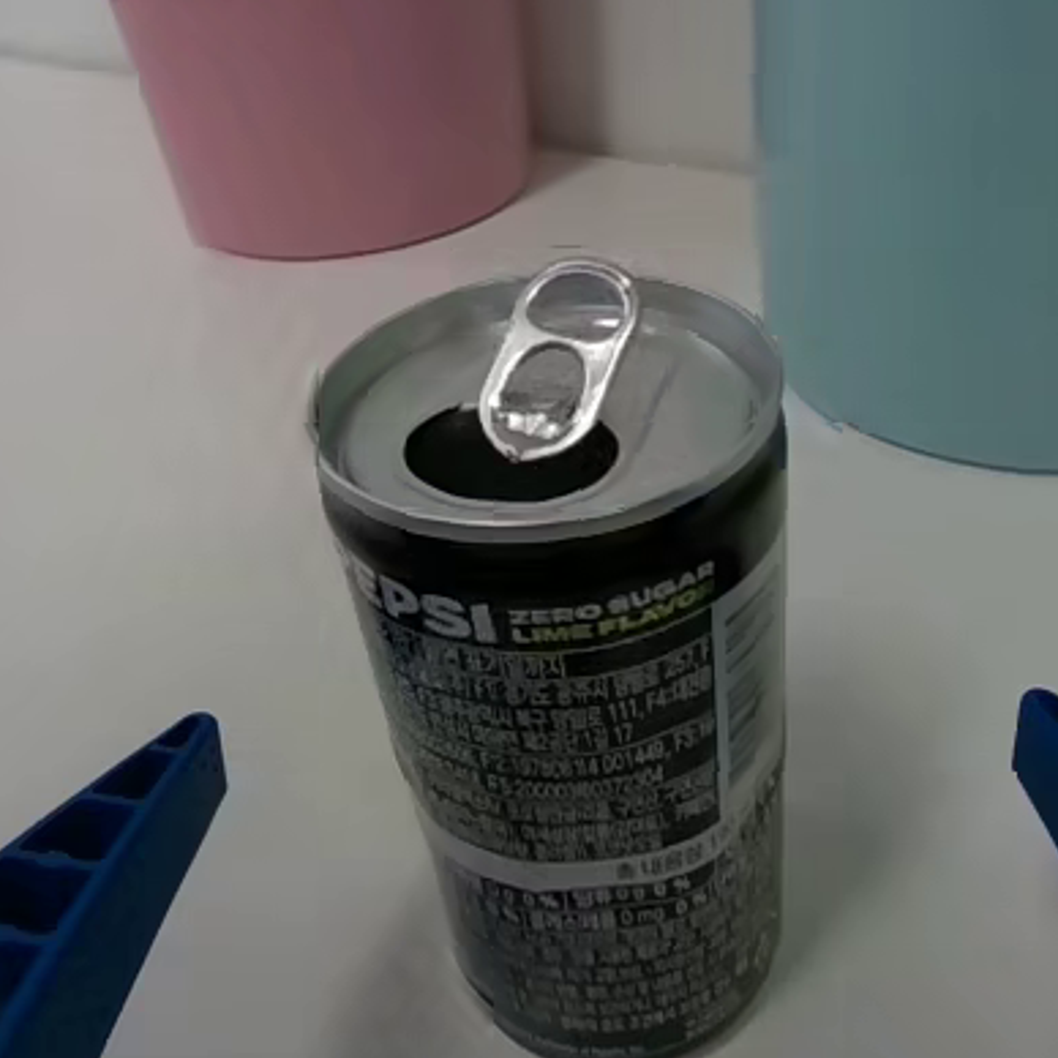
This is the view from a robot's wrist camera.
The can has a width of 5 centimetres.
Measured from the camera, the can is 11 centimetres away.
